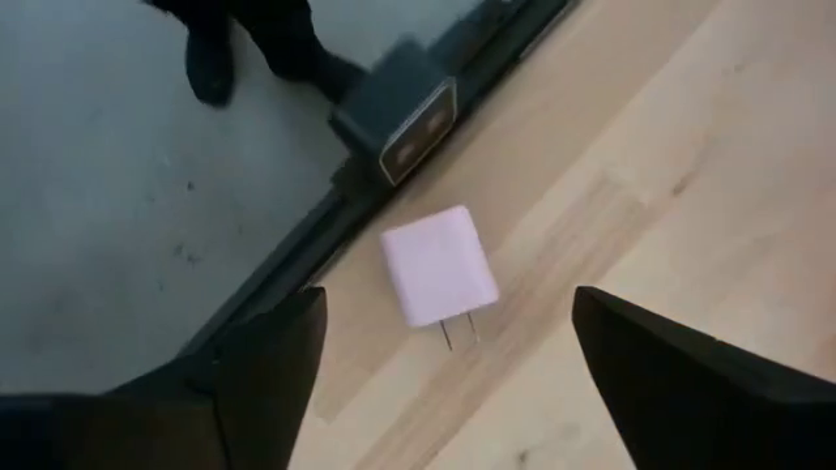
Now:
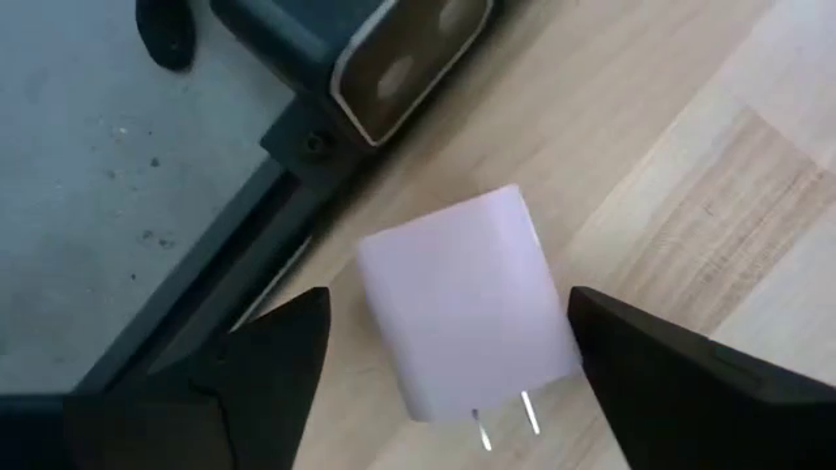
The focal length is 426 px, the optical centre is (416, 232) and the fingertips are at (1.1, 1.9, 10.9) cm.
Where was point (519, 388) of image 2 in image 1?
[464, 308]
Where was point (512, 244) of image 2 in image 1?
[463, 237]
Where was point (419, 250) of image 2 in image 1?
[416, 238]
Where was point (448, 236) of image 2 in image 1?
[430, 233]
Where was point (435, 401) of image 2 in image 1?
[418, 315]
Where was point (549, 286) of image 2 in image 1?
[483, 259]
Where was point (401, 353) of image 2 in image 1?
[404, 290]
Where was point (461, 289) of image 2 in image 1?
[436, 259]
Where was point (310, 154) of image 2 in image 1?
[359, 188]
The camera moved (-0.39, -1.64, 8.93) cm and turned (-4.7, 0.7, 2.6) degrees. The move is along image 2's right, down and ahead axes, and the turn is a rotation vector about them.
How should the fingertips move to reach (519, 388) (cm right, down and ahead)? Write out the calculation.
In image 1: (464, 308)
Lens distortion: small
Without the rotation = (464, 308) rotated by (4.7, -0.7, -2.6) degrees = (461, 270)
Disparity in y = 270 - 388 = -118 px
Pixels from centre = 270 - 232 = 38 px
Depth = (focal length * move down - pixels from centre * move ahead) / disparity = (426 * (-1.64) - 38 * 8.93) / (-118) = (-698.64 - 339.34) / (-118) = -1037.98 / (-118) = 8.8 cm
Right of the camera = (x - centre x) * depth / focal length = (519 - 416) * 8.8 / 426 = 2.1 cm
Down from the camera = (y - centre y) * depth / focal length = (388 - 232) * 8.8 / 426 = 3.2 cm
From the fingertips = (right, down, depth) - fingertips = (2.1, 3.2, 8.8) - (1.1, 1.9, 10.9) = (1.0, 1.3, -2.1) cm
If I closed now, would that point be between the fingertips? yes
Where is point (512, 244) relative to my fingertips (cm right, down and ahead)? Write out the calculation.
In image 1: (463, 237)
Lens distortion: small
Without the rotation = (463, 237) rotated by (4.7, -0.7, -2.6) degrees = (457, 200)
Disparity in x = 457 - 512 = -55 px
Pixels from centre = 457 - 416 = 41 px
Depth = (focal length * move right - pixels from centre * move ahead) / disparity = (426 * (-0.39) - 41 * 8.93) / (-55) = (-166.14 - 366.13) / (-55) = -532.27 / (-55) = 9.7 cm
Right of the camera = (x - centre x) * depth / focal length = (512 - 416) * 9.7 / 426 = 2.2 cm
Down from the camera = (y - centre y) * depth / focal length = (244 - 232) * 9.7 / 426 = 0.3 cm
From the fingertips = (right, down, depth) - fingertips = (2.2, 0.3, 9.7) - (1.1, 1.9, 10.9) = (1.1, -1.6, -1.2) cm
If I closed now, would that point be between the fingertips? no
